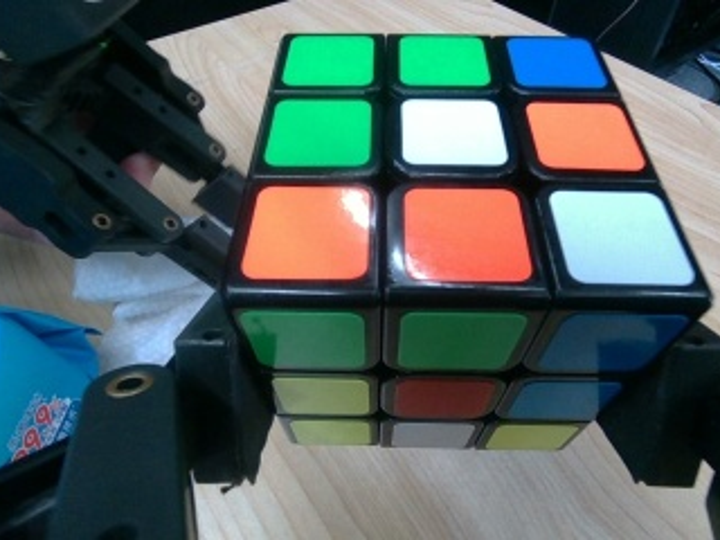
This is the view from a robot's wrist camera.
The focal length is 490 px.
> How far into the scene is the cube at 457,226, counting from the camera in cm?
5
> How far into the scene is the point at 493,223, counting from the camera in cm?
5
> How far into the scene is the point at 307,464, counting from the camera in cm?
18
> How far into the scene is the point at 118,77, counting from the camera in cm?
17
> How far into the scene is the point at 55,374, counting from the camera in cm?
17
